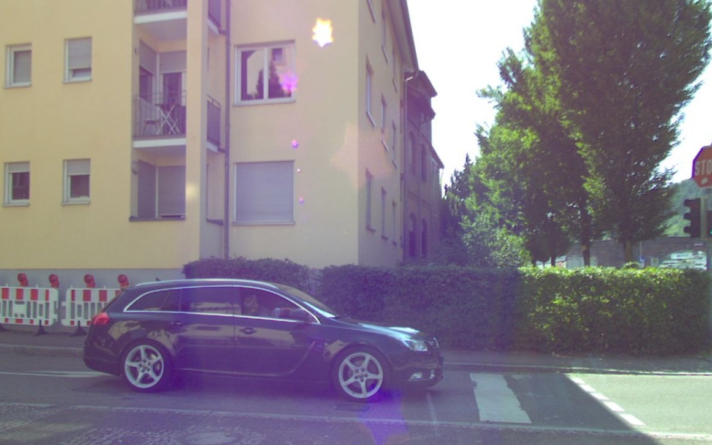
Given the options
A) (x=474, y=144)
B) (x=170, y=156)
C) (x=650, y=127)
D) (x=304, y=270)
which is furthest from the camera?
(x=474, y=144)

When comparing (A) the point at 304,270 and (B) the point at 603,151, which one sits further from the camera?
(B) the point at 603,151

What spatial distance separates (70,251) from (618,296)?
11.5m

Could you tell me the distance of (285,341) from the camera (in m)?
7.23

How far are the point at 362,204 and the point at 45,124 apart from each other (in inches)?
300

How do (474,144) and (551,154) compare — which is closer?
(551,154)

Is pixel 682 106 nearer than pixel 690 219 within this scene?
No

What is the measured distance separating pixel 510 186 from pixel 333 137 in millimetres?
14073

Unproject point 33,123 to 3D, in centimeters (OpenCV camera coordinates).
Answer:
(-757, -227, 1387)

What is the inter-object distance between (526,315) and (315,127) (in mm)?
6131

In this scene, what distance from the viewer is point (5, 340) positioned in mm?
12280

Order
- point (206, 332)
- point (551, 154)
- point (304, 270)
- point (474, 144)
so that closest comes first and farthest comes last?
point (206, 332) → point (304, 270) → point (551, 154) → point (474, 144)

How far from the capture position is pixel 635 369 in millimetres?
10257

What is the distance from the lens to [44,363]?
33.3 ft

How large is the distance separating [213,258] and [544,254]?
21.2 meters

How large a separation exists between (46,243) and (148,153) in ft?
10.2

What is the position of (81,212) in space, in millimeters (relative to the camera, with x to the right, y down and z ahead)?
(-6256, -227, 13487)

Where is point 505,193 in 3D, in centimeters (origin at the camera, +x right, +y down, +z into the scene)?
(693, -128, 2950)

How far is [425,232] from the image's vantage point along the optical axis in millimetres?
31017

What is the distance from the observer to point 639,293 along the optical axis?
11.9 m

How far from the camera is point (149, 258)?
13.1 meters

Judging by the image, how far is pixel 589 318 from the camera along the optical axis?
11.8 metres

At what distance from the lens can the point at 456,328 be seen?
12.0 meters
